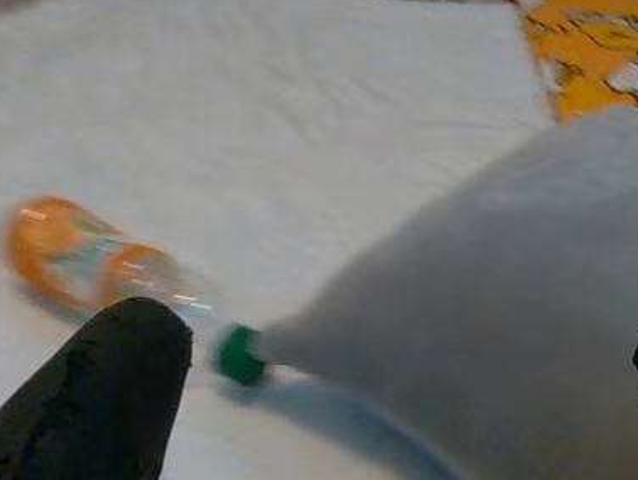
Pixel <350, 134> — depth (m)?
0.66 m.
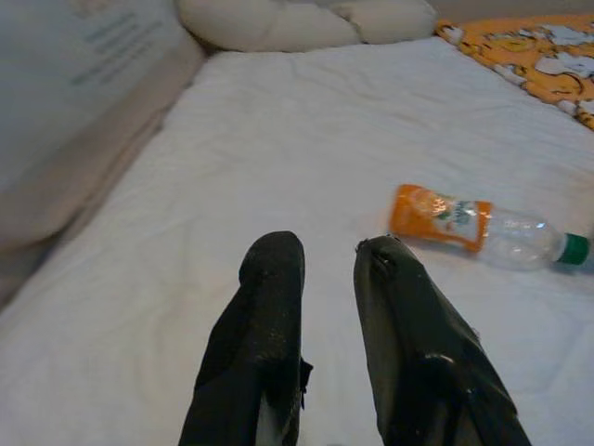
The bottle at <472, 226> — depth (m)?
0.37 m.
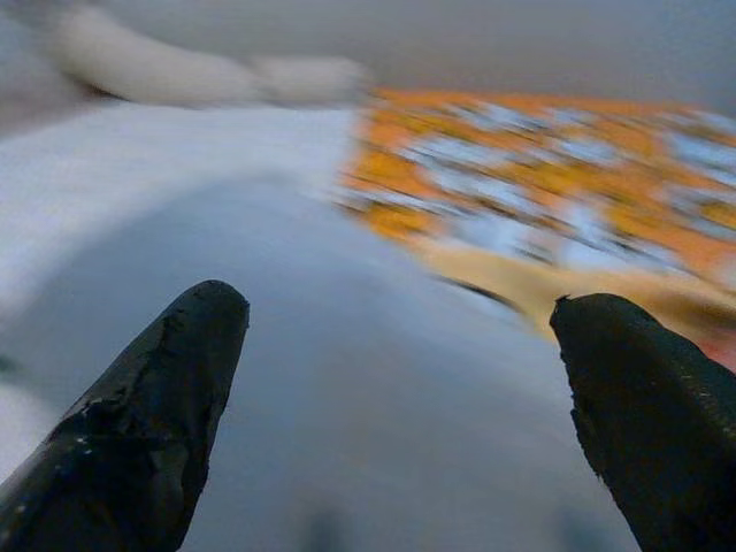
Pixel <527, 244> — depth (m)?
0.54 m.
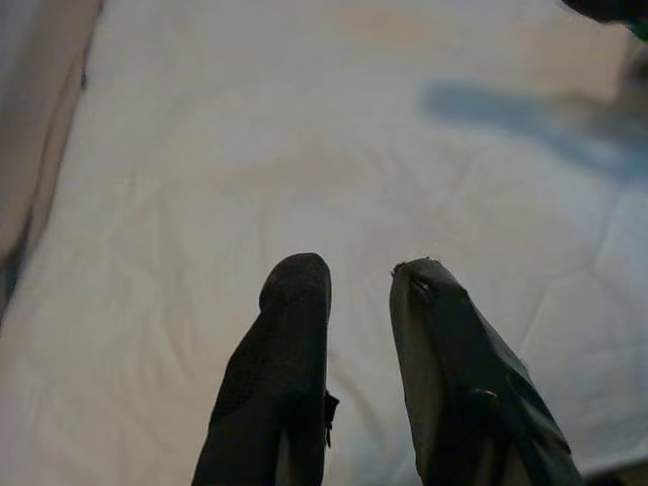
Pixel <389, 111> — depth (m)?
0.42 m.
